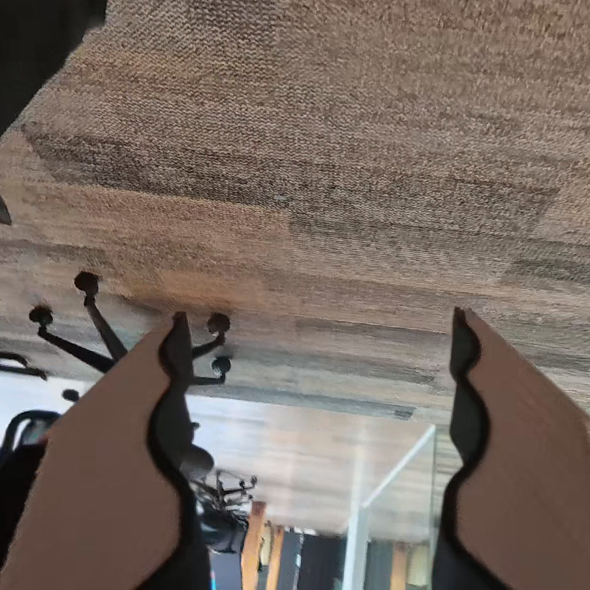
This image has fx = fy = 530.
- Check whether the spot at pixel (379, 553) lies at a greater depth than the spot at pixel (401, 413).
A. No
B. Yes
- B. Yes
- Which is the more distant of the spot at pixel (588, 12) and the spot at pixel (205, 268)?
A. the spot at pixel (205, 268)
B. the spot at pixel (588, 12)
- A. the spot at pixel (205, 268)
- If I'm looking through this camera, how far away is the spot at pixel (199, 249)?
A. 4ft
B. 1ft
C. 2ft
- A. 4ft
